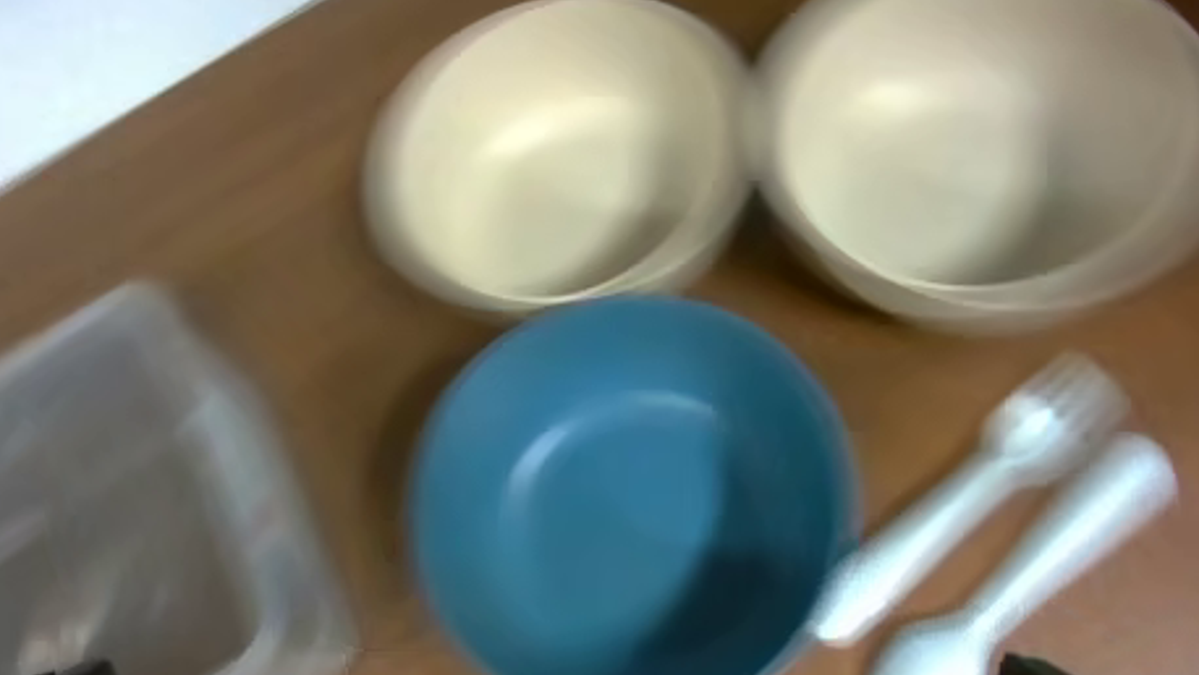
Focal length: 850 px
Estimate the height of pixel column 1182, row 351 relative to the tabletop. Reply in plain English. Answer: Measured up from the tabletop, pixel column 1182, row 351 is at 0.0 cm.
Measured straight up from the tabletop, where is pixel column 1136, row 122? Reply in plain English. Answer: Pixel column 1136, row 122 is 3.0 cm above the tabletop.
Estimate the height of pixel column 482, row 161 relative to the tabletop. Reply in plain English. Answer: Pixel column 482, row 161 is 1.9 cm above the tabletop.
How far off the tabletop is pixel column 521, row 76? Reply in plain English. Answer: Measured up from the tabletop, pixel column 521, row 76 is at 3.9 cm.
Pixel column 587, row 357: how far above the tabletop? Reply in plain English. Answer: Relative to the tabletop, the height of pixel column 587, row 357 is 4.1 cm.
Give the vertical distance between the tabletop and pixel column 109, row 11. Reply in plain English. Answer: Measured up from the tabletop, pixel column 109, row 11 is at 4.1 cm.
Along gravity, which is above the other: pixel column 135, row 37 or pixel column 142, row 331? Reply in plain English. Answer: Of pixel column 135, row 37 and pixel column 142, row 331, pixel column 142, row 331 is higher.
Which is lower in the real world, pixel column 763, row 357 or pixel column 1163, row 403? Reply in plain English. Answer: The one that's lower is pixel column 1163, row 403.
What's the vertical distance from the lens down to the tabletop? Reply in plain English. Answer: The lens's height over the tabletop is 37.8 cm.
